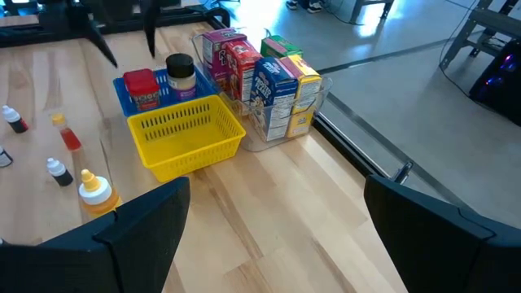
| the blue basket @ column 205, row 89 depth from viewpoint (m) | 0.490 |
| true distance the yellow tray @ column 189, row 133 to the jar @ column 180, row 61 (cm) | 12.3 |
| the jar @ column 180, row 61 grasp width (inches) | 1.6 |
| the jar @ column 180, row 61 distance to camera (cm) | 42.4 |
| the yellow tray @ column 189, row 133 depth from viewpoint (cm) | 46.8 |
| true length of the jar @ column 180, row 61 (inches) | 2.9 |
